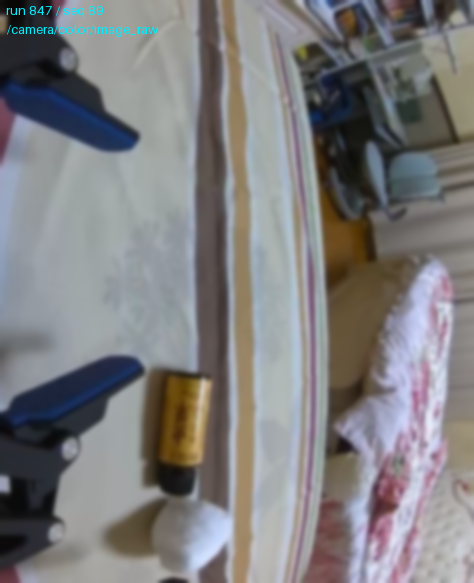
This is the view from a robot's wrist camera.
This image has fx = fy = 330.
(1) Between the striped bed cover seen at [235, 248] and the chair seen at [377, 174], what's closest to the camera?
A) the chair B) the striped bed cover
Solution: B) the striped bed cover
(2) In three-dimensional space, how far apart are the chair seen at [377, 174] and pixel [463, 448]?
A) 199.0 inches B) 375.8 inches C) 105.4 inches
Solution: C) 105.4 inches
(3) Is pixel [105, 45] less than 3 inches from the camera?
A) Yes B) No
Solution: B) No
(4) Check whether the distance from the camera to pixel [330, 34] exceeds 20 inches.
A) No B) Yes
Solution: B) Yes
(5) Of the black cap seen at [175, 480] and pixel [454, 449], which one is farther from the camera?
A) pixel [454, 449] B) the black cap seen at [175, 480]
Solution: A) pixel [454, 449]
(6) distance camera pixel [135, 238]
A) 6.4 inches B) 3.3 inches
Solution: A) 6.4 inches
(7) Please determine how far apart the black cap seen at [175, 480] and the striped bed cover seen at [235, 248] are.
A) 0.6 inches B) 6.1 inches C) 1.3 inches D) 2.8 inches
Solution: B) 6.1 inches
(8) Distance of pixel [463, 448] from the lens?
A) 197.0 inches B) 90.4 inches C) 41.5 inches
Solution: B) 90.4 inches
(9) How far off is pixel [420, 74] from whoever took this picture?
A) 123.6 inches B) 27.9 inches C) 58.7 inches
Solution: C) 58.7 inches
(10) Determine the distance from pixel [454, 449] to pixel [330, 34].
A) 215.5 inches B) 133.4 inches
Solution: B) 133.4 inches
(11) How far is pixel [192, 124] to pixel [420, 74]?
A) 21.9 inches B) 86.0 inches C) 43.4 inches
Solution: B) 86.0 inches
